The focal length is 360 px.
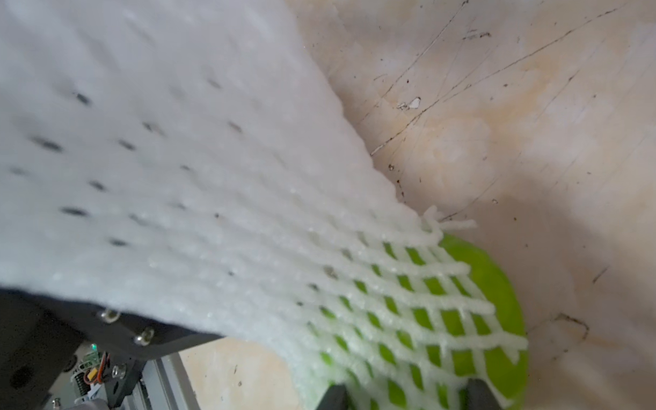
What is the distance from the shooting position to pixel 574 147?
129 mm

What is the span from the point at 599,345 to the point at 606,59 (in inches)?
4.07

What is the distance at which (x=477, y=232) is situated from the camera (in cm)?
15.2

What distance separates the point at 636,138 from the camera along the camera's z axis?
0.113 meters

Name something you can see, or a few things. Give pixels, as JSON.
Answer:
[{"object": "green fruit", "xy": [499, 279]}]

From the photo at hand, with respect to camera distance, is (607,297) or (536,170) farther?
(536,170)

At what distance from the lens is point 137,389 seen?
0.345 meters

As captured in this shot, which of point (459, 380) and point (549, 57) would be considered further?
point (549, 57)

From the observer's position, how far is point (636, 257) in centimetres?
10.7

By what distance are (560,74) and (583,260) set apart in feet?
0.244

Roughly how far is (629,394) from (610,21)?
132mm

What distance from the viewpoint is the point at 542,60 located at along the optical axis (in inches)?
5.71

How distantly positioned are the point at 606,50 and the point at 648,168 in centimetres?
5.0

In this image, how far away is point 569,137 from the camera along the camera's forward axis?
0.130m

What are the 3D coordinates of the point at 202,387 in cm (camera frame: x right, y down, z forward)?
(-8.8, 12.4, 28.5)

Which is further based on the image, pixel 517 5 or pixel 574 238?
pixel 517 5

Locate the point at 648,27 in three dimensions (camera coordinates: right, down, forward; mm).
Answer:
(122, -64, 117)

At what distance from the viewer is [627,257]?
109 millimetres
